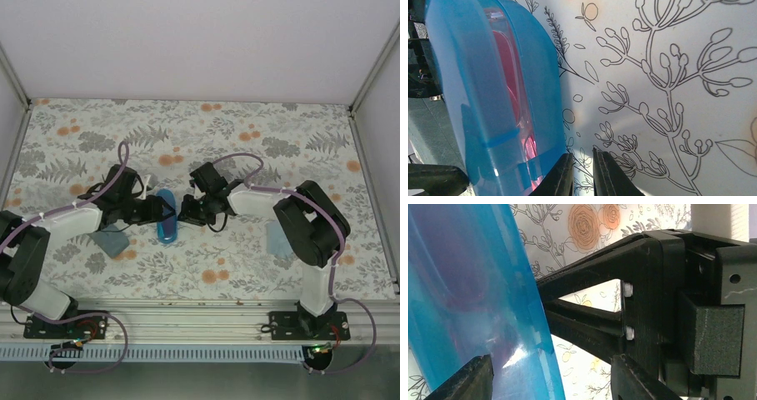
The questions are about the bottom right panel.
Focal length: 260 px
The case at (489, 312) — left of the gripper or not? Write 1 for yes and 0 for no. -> 1
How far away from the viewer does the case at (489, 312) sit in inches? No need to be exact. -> 5 in
